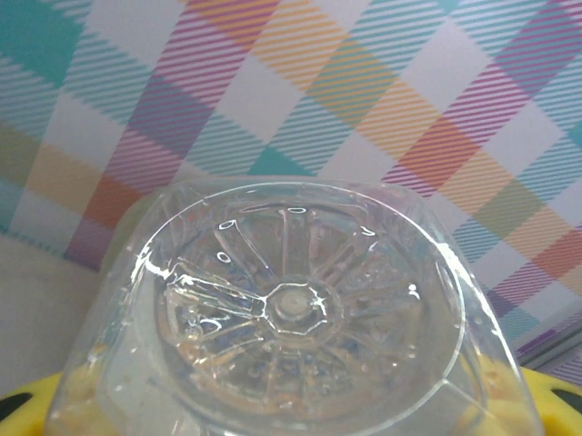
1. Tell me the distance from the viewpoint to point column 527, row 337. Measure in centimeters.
78.3 cm
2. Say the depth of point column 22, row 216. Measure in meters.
0.553 m
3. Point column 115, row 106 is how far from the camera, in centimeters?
47.0 cm
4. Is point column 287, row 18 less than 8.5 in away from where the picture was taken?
no
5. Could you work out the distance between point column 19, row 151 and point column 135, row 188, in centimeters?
16.1 cm
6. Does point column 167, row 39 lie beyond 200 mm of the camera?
yes
